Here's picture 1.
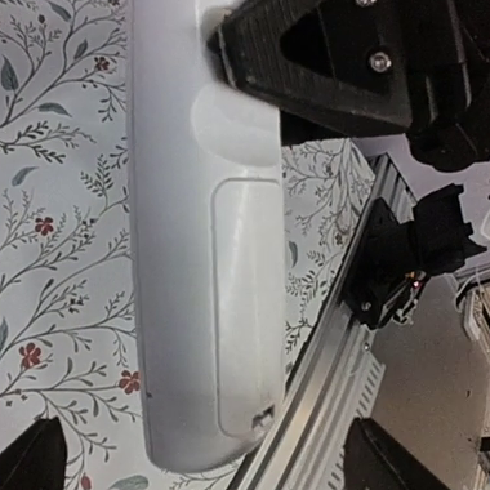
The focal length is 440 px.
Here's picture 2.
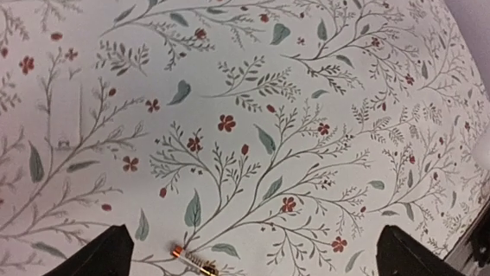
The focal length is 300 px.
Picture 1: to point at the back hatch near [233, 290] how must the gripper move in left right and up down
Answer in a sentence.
The alignment correction needed for the back hatch near [233, 290] in the gripper's frame is 0.2 inches to the right and 1.3 inches up.

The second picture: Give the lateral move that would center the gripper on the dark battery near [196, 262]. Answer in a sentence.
The lateral shift required before the jaws line up with the dark battery near [196, 262] is 1.9 inches to the left.

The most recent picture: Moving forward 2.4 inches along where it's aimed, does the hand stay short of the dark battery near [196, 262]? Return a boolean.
True

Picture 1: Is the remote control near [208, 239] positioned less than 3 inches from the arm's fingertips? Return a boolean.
True

